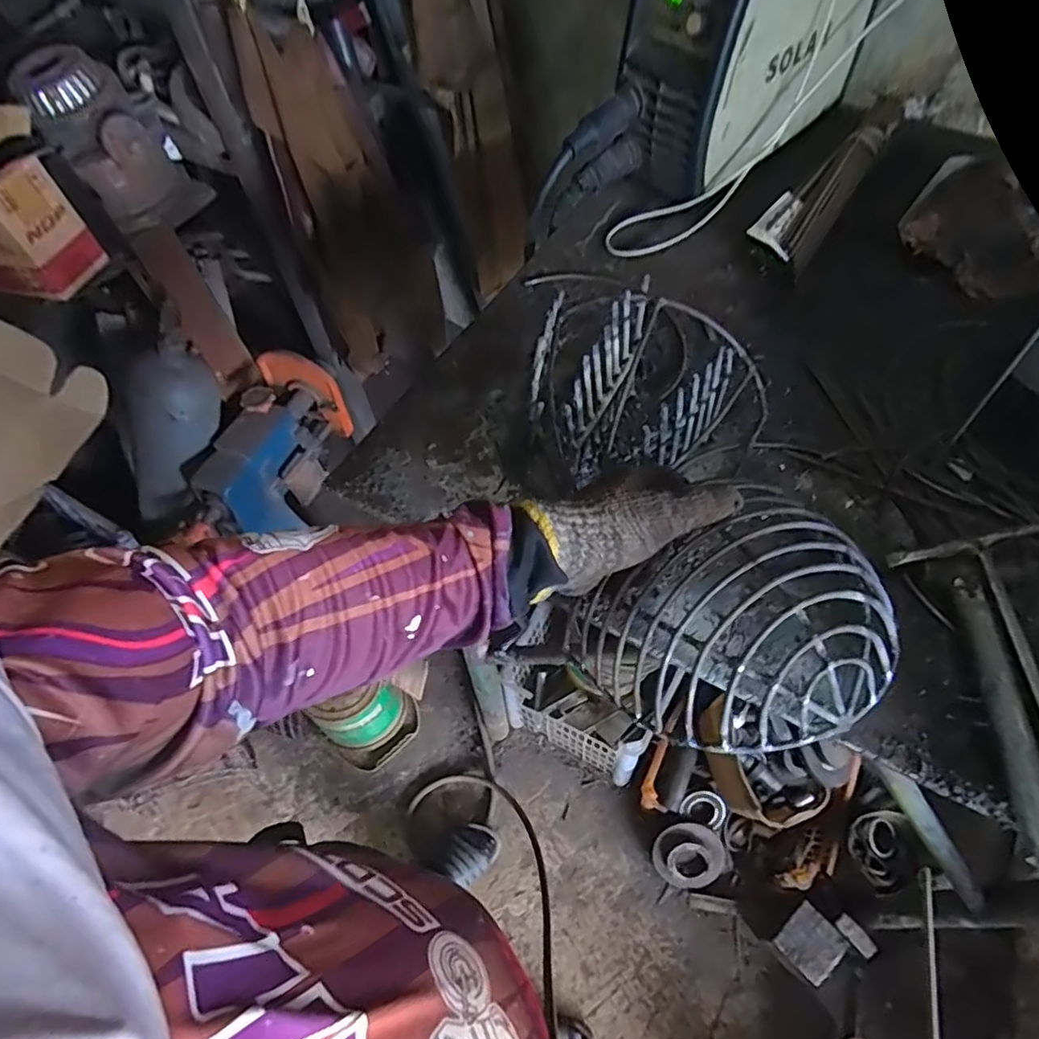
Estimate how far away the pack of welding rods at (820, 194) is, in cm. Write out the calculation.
Edges: (883, 133), (768, 253)
Physical size ≈ 19.9 cm
Apparent size = √((883 − 768)² + (253 − 133)²) = 166 px
Focal length ≈ 610 px
Distance = focal length × physical size / apparent size = 610 × 19.9 / 166 = 73.1 cm
